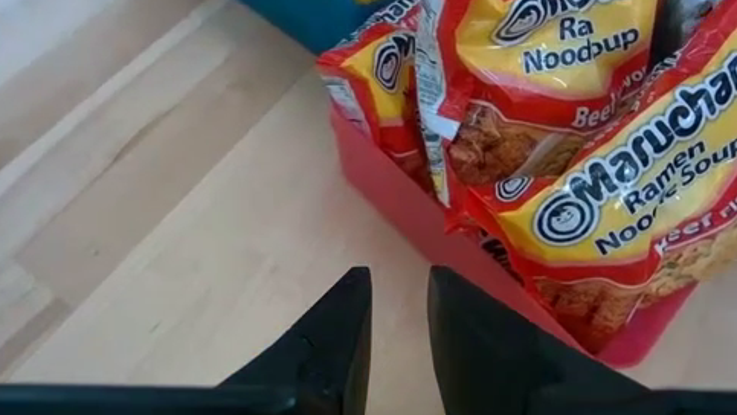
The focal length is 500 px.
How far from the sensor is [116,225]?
0.268 m

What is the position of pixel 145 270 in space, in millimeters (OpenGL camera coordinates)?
(-120, -34, -260)

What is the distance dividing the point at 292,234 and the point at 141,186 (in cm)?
9.2

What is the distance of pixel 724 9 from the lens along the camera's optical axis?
0.187 metres

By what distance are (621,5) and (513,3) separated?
6.5 centimetres

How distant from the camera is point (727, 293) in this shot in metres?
0.296

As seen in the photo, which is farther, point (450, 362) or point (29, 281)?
point (29, 281)

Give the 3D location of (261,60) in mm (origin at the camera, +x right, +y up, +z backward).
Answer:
(-72, 98, -325)

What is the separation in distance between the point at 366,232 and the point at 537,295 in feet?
0.346

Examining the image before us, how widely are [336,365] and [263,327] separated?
8.00 inches

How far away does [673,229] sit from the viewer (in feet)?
0.640

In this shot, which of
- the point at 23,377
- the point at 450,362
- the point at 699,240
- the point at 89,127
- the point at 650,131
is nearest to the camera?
the point at 450,362

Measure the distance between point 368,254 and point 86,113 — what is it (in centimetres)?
19.2

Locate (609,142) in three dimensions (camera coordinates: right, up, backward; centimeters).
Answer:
(8.6, 2.3, -17.8)

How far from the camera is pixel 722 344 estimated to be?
0.927 ft

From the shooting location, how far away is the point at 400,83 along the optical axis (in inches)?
8.67

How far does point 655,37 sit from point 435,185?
0.123m

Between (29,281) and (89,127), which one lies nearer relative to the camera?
(29,281)

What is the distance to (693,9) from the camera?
0.684 feet

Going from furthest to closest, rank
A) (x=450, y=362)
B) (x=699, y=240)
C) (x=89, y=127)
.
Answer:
(x=89, y=127), (x=699, y=240), (x=450, y=362)

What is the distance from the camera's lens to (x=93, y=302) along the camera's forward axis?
25.0 cm

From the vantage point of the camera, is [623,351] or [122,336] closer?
[623,351]

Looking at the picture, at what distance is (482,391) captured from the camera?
73 millimetres
